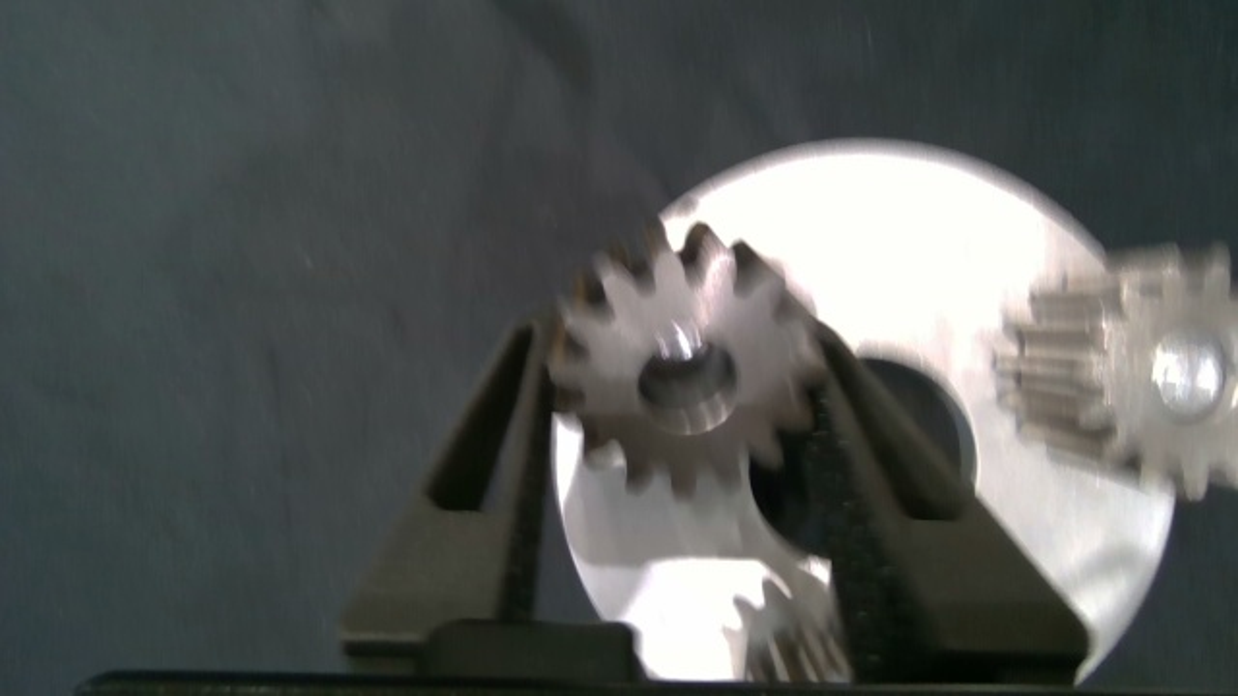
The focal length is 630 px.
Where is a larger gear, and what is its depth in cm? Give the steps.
Position in the image: (703, 412)
Edges: (579, 417), (798, 307)
Size in pixels = √((798 - 579)² + (417 - 307)²) = 245 px
Real size ≈ 3.9 cm
Depth = focal length · real size / size in pixels = 630 · 3.9 / 245 = 10.0 cm
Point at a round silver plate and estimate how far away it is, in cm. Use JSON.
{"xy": [910, 238], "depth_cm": 14.6}
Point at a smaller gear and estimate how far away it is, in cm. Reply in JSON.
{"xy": [1115, 379], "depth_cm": 12.3}
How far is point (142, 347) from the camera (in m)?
0.16
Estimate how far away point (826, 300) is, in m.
0.15
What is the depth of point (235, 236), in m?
0.15
